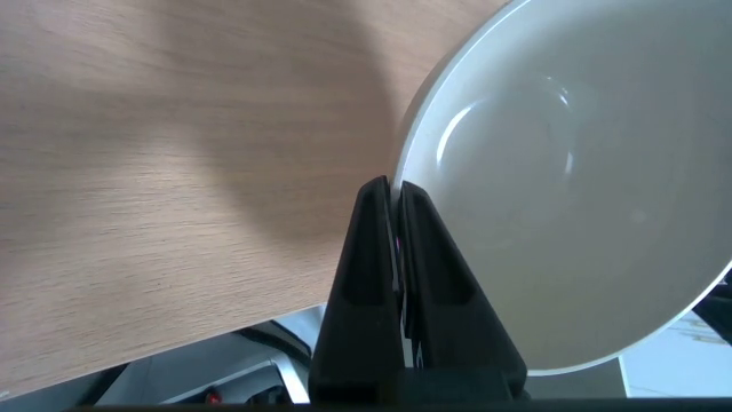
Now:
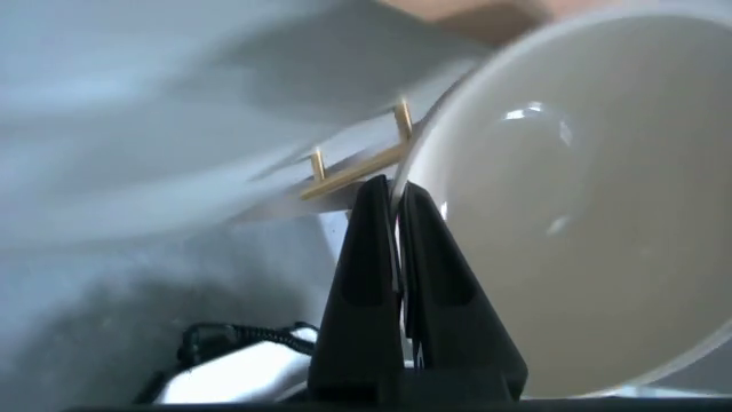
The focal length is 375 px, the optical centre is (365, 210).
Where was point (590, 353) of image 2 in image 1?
out of view
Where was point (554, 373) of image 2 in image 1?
out of view
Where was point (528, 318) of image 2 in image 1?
out of view
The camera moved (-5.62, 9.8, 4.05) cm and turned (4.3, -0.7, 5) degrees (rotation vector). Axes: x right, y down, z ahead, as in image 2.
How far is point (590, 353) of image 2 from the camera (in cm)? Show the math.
Match in image 1: out of view, so can't triangulate
Depth ≈ 16.4 cm
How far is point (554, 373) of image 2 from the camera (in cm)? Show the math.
Match in image 1: out of view, so can't triangulate
Depth ≈ 16.0 cm
